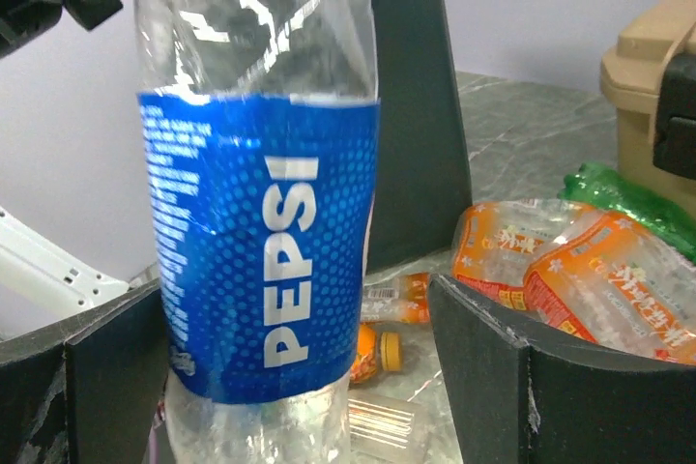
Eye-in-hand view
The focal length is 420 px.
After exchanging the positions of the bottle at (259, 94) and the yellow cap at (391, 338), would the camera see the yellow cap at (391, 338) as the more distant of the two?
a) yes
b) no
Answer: b
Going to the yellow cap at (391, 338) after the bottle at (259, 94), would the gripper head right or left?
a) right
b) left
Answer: a
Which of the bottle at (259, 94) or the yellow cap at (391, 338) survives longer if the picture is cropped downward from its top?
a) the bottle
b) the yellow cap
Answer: b
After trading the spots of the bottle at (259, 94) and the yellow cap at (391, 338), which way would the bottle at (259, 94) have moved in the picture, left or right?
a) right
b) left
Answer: a
